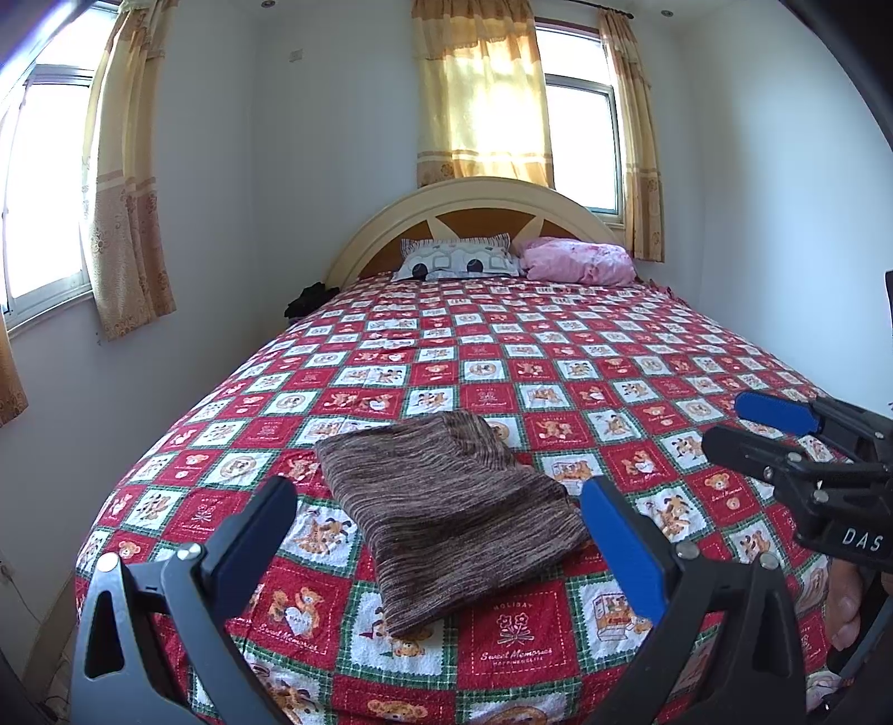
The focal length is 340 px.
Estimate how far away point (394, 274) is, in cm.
164.0
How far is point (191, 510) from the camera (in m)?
0.297
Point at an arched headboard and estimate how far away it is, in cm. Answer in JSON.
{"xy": [475, 196], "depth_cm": 158.3}
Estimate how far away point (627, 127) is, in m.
1.279
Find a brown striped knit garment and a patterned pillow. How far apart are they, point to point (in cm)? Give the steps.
Brown striped knit garment: at (452, 513), depth: about 27.4 cm
Patterned pillow: at (458, 260), depth: about 149.3 cm
Difference in the image plane: about 66.7 cm
Depth difference = 149.3 - 27.4 = 121.9 cm
Straight-line distance = sqrt(difference in the image plane^2 + depth difference^2) = sqrt(66.7^2 + 121.9^2) = 139.0 cm
